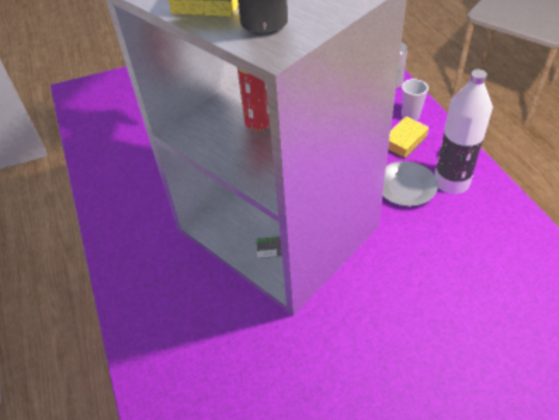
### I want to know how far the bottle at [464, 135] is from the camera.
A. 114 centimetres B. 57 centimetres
A

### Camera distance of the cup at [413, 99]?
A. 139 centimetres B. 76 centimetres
A

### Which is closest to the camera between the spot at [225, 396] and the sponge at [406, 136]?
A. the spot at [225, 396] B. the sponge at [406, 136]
A

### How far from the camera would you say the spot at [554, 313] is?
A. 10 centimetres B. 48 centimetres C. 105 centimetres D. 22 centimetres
C

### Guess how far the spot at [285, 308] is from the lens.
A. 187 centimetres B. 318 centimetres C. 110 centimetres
C

